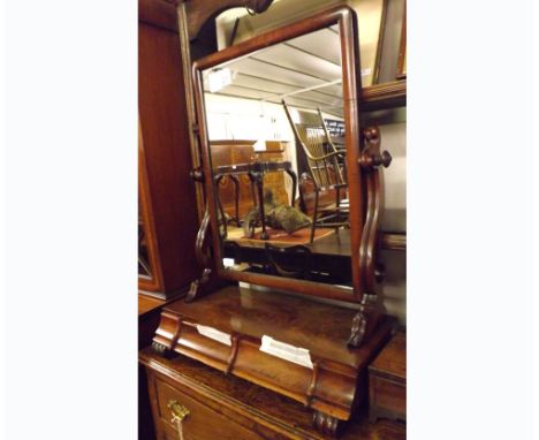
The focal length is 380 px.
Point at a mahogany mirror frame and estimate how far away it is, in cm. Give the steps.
Pixel: (351, 146)
Endpoints: (296, 291), (301, 20)
Size in the image = sqrt((301 - 296)**2 + (291 - 20)**2) = 271 px
Physical size ~ 66.7 cm
Depth = focal length * physical size / size in the image = 380 * 66.7 / 271 = 93.5 cm
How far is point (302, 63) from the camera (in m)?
1.02
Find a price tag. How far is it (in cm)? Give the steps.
Pixel: (286, 351)
Endpoints: (262, 342), (311, 362)
Size in the image = sqrt((311 - 262)**2 + (362 - 342)**2) = 53 px
Physical size ~ 13.3 cm
Depth = focal length * physical size / size in the image = 380 * 13.3 / 53 = 95.4 cm
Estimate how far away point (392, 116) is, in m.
1.05
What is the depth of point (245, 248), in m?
1.25
